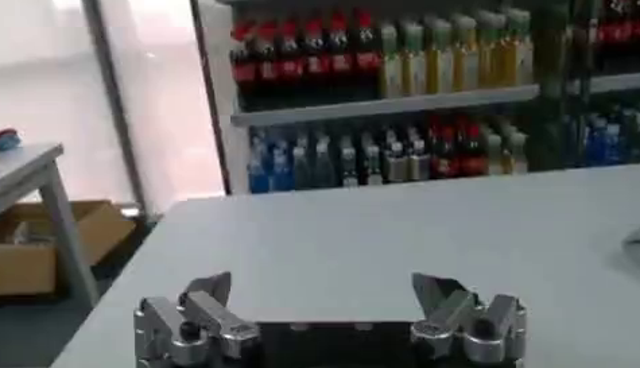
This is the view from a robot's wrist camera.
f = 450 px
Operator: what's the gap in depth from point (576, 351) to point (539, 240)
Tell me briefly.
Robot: Depth-wise, point (539, 240) exceeds point (576, 351) by 12.7 centimeters.
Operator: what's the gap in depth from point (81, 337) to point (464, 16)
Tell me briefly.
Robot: Depth-wise, point (464, 16) exceeds point (81, 337) by 91.8 centimeters.
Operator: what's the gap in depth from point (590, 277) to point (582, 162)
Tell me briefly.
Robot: Depth-wise, point (582, 162) exceeds point (590, 277) by 96.8 centimeters.
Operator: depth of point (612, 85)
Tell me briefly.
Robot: The depth of point (612, 85) is 127.2 centimeters.
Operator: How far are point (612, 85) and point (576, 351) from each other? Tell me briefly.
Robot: Point (612, 85) and point (576, 351) are 120.4 centimeters apart.
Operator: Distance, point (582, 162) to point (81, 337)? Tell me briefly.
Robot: Point (582, 162) and point (81, 337) are 141.3 centimeters apart.
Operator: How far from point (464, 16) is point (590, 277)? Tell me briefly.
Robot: A string stretched from point (590, 277) to point (464, 16) would measure 106.9 centimeters.
